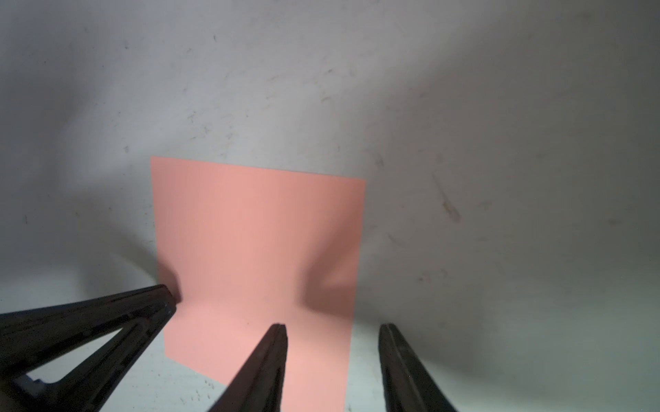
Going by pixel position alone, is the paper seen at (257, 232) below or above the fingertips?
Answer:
above
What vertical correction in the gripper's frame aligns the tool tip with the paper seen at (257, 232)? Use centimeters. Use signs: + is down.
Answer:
-3
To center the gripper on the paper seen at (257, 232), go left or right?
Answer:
left
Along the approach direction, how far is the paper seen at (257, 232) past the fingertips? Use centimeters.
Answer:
3
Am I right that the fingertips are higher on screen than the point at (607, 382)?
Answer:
yes
